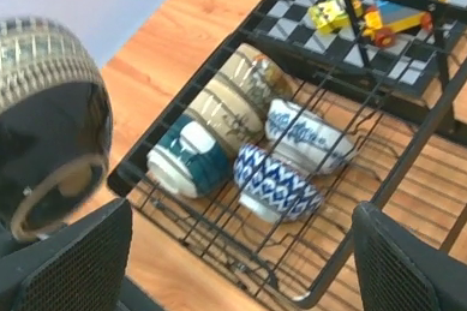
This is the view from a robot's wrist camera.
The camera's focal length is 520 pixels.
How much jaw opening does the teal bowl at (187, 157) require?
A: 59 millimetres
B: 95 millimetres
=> B
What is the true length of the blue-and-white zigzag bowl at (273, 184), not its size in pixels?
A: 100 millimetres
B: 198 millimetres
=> A
